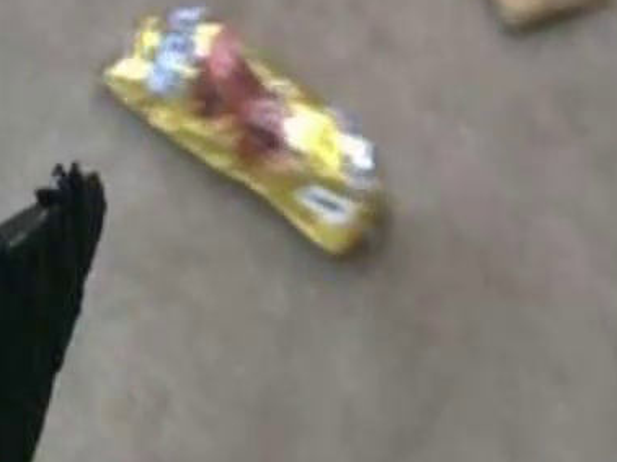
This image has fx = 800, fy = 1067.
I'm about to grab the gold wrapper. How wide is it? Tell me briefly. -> About 6.4cm across.
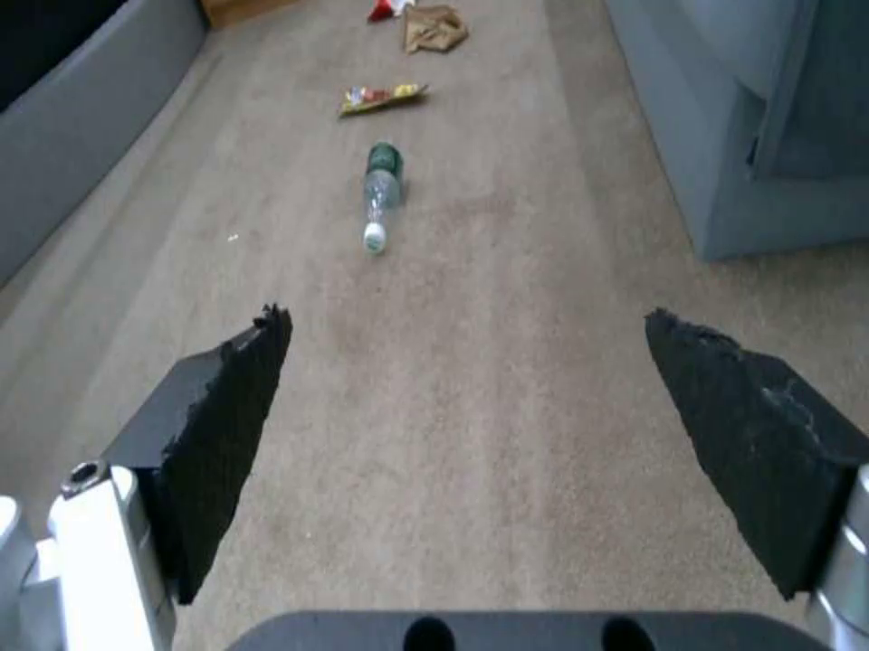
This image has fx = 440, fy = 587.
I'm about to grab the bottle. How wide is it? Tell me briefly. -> About 5.9cm across.
